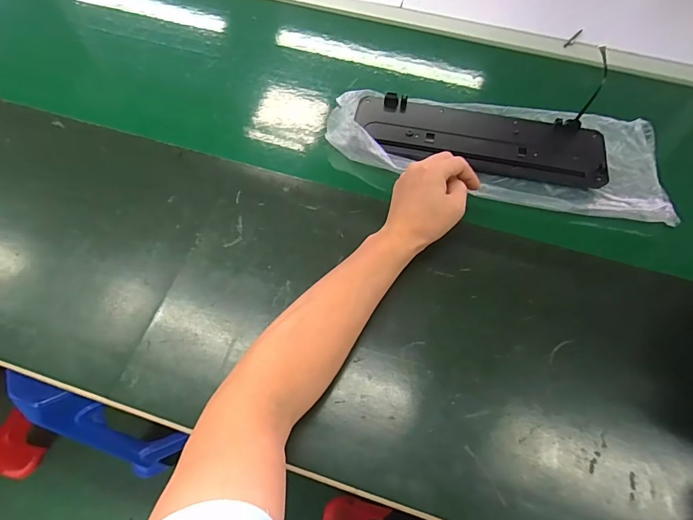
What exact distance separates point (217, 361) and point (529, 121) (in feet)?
1.812

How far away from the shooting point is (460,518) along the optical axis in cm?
38.5

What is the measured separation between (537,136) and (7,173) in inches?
29.35

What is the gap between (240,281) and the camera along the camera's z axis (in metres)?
0.495

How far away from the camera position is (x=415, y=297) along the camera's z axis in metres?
0.485

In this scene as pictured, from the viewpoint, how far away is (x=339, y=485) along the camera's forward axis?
0.394m

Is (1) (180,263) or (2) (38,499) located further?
(2) (38,499)

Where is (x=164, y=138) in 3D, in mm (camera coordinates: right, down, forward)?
(-267, -177, 598)

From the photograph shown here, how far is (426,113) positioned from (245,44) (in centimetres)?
34.3

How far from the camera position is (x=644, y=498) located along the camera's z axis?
396mm

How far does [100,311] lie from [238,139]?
0.305 meters

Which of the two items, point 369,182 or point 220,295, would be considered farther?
point 369,182

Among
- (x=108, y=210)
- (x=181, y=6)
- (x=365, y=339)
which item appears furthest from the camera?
(x=181, y=6)

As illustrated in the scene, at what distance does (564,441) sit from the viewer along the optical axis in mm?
416

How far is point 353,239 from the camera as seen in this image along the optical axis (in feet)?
1.717

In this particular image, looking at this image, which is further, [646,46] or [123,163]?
[646,46]

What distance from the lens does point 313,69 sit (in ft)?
2.247

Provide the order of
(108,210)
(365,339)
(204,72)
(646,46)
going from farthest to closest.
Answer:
1. (646,46)
2. (204,72)
3. (108,210)
4. (365,339)

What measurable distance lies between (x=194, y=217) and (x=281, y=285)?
15.3 cm

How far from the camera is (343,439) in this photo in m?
0.415

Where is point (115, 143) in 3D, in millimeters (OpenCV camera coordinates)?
(-331, -166, 584)

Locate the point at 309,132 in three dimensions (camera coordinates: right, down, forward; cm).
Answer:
(-5.7, -19.4, 62.2)

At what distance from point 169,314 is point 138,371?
6.8 cm
